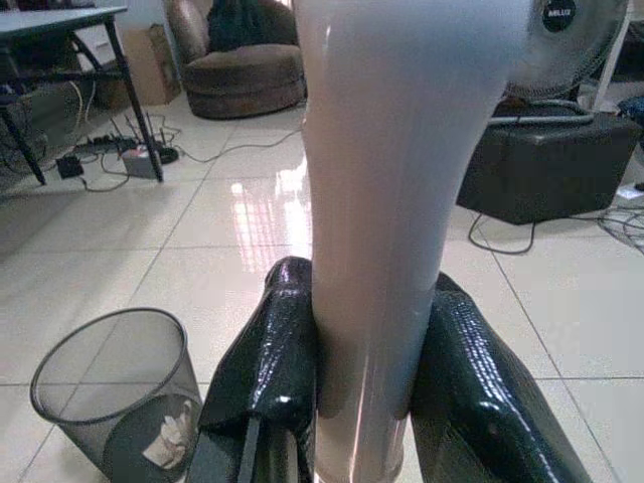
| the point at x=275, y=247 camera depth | 1.245 m |
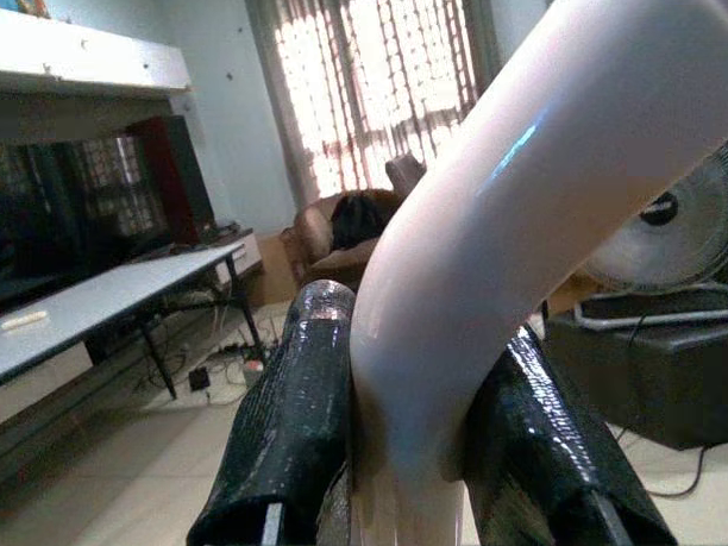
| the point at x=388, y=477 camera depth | 0.073 m |
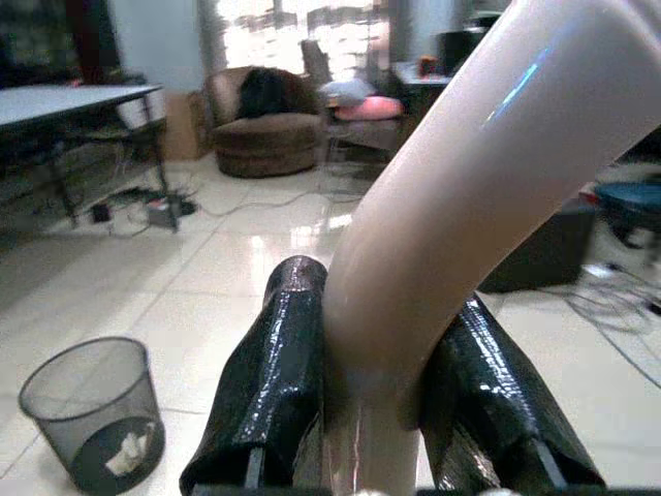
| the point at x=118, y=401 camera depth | 0.763 m |
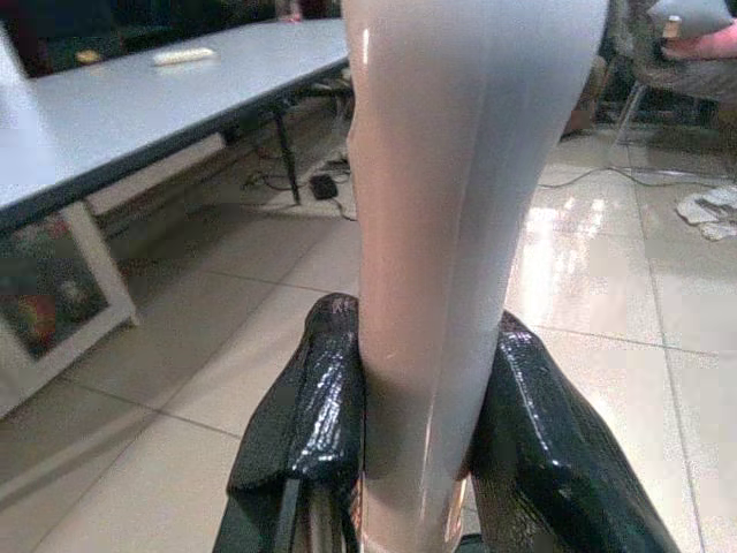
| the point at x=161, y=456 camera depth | 0.906 m |
